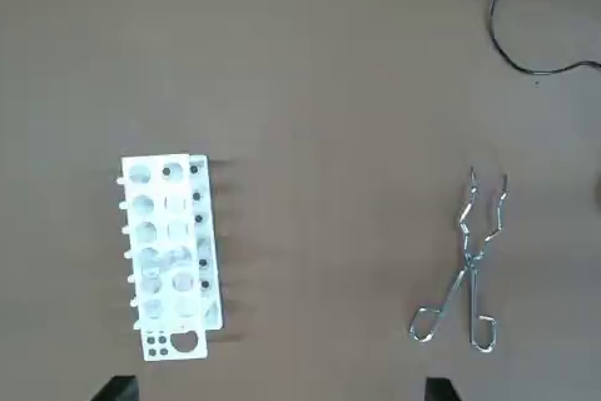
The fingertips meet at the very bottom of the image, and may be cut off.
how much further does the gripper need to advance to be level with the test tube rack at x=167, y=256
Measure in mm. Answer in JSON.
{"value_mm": 357}
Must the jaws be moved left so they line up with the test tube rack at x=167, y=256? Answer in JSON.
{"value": true}
